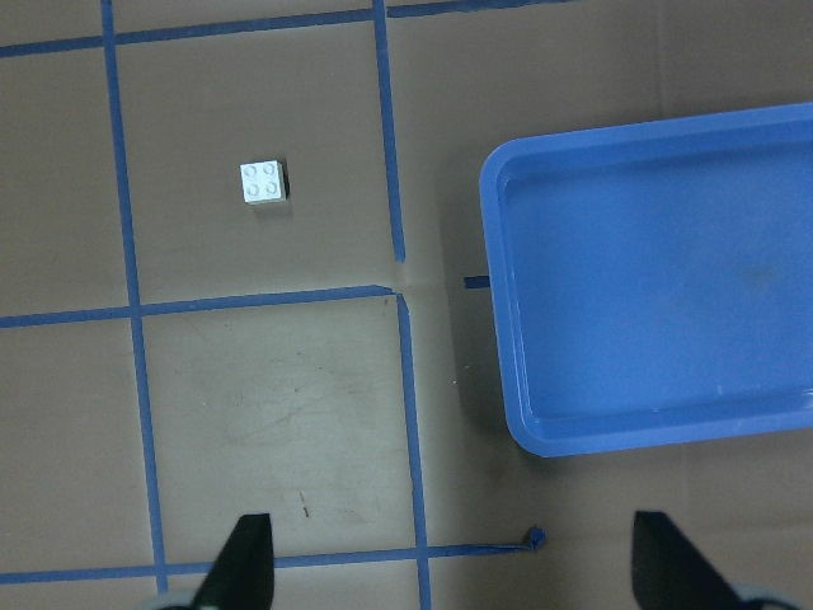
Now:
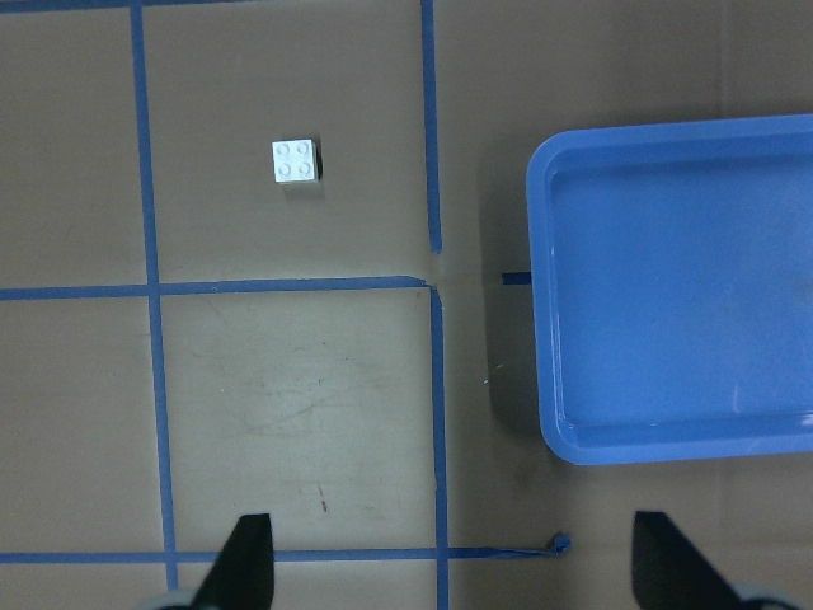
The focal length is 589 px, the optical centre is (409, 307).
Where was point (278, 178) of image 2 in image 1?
[248, 198]
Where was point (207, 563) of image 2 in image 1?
[197, 574]
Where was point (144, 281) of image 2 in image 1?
[125, 303]
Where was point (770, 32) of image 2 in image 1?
[703, 37]
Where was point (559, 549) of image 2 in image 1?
[535, 543]
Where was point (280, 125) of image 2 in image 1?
[248, 148]
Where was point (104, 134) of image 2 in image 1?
[83, 166]
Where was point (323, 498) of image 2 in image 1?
[304, 504]
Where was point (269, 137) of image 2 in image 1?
[238, 161]
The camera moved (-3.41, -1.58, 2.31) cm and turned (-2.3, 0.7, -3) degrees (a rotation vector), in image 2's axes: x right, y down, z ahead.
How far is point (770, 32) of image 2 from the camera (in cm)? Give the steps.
In image 1: (703, 37)
Lens distortion: small
Without the rotation = (703, 37) rotated by (2.3, -0.7, 3) degrees = (714, 26)
Parallax in x = 714 − 770 = -56 px
Pixels from centre = 714 − 409 = 305 px
Depth = (focal length × move right − pixels from centre × move ahead) / parallax = (589 × (-3.41) − 305 × 2.31) / (-56) = (-2008.49 − 704.55) / (-56) = -2713.04 / (-56) = 48.4 cm
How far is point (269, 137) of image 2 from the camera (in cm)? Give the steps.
In image 1: (238, 161)
Lens distortion: small
Without the rotation = (238, 161) rotated by (2.3, -0.7, 3) degrees = (237, 126)
Parallax in x = 237 − 269 = -32 px
Pixels from centre = 237 − 409 = -172 px
Depth = (focal length × move right − pixels from centre × move ahead) / parallax = (589 × (-3.41) − (-172) × 2.31) / (-32) = (-2008.49 − (-397.32)) / (-32) = -1611.17 / (-32) = 50.3 cm
